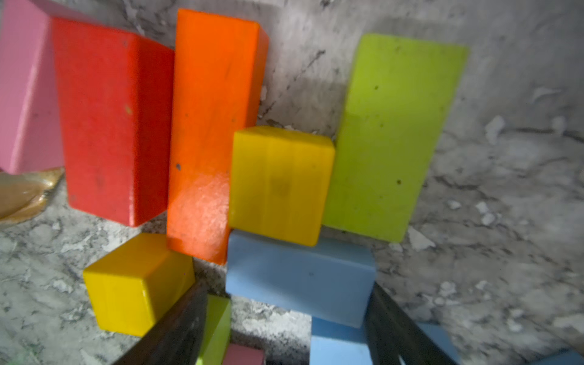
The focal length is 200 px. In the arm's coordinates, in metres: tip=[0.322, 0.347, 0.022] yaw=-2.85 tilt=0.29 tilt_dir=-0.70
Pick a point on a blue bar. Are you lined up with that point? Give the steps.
Blue bar: pixel (300, 278)
Going straight down, the gripper lands at: (286, 293)
Gap right in the image ≈ 0.006 m
Gap up in the image ≈ 0.014 m
Image right, in the arm's axes = (cos(yaw), sin(yaw)) = (cos(-2.85), sin(-2.85)) = (-0.958, -0.287)
Image up, in the arm's axes = (-sin(yaw), cos(yaw)) = (0.287, -0.958)
Move = gap right × image right + gap up × image up = 0.006 × (-0.958, -0.287) + 0.014 × (0.287, -0.958) = (-0.002, -0.015) m
New position = tip + move = (0.322, 0.347) + (-0.002, -0.015) = (0.320, 0.332) m
Distance to move = √((-0.002)² + (-0.015)²) = 0.015 m
Lined up (within 0.02 m)? 0.015 < 0.02, so yes
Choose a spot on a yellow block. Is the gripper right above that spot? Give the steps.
Yellow block: pixel (281, 183)
Going straight down, the gripper lands at: (286, 293)
Gap right in the image ≈ 0.001 m
Gap up in the image ≈ 0.056 m
Image right, in the arm's axes = (cos(yaw), sin(yaw)) = (cos(-2.85), sin(-2.85)) = (-0.958, -0.287)
Image up, in the arm's axes = (-sin(yaw), cos(yaw)) = (0.287, -0.958)
Move = gap right × image right + gap up × image up = 0.001 × (-0.958, -0.287) + 0.056 × (0.287, -0.958) = (0.015, -0.054) m
New position = tip + move = (0.322, 0.347) + (0.015, -0.054) = (0.337, 0.293) m
Distance to move = √(0.015² + (-0.054)²) = 0.056 m
Lined up (within 0.02 m)? 0.056 ≥ 0.02, so no
